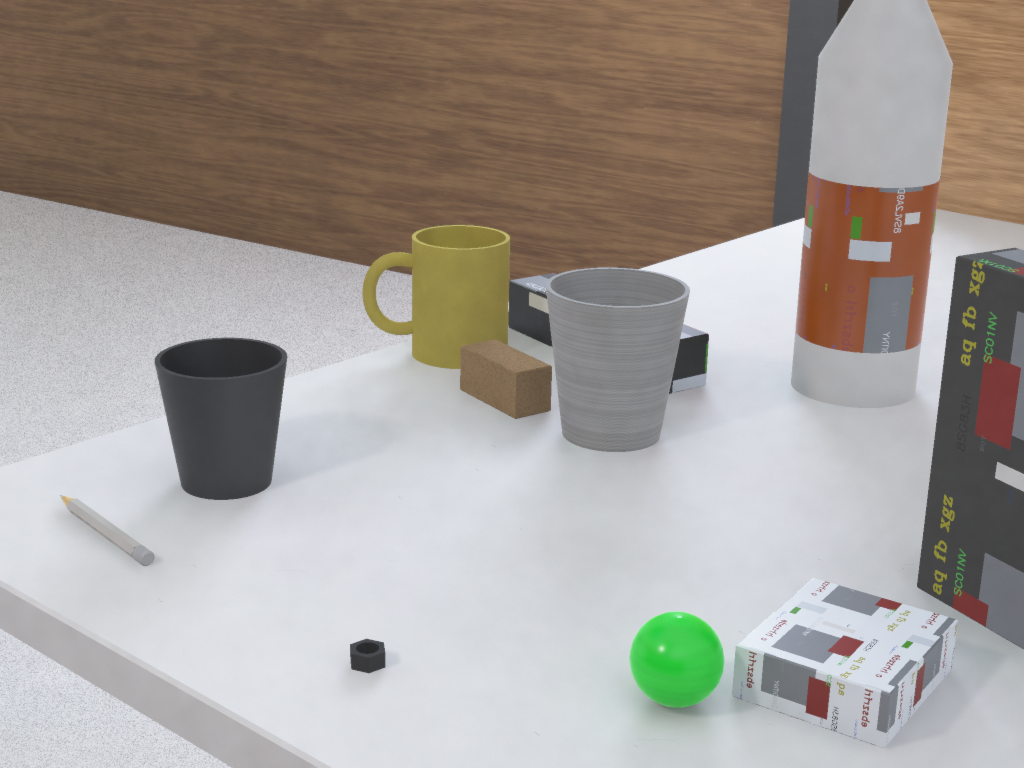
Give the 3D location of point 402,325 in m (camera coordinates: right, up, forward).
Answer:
(-0.081, 0.043, 1.168)

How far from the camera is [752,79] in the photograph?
3.85 meters

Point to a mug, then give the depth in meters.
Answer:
[449,291], 1.134 meters

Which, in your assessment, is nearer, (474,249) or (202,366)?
(202,366)

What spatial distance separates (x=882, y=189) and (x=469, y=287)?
29.6cm

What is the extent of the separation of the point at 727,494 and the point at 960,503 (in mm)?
179

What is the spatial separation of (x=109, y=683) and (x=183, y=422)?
18.5 centimetres

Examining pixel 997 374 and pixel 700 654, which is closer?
pixel 700 654

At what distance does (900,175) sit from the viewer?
104.0 centimetres

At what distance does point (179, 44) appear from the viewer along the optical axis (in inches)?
191.42

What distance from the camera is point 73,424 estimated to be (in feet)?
11.23

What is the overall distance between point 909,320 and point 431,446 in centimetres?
34.2

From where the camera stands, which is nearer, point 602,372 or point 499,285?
point 602,372

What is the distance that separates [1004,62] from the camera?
158.9 cm

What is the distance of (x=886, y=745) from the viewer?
0.69 metres

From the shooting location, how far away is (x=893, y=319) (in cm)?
107.5

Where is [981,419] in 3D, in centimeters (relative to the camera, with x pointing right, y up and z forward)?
(23.1, -1.7, 77.6)

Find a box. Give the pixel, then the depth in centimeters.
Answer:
(845, 661), 70.5 centimeters

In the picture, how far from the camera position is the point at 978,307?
76.7 centimetres
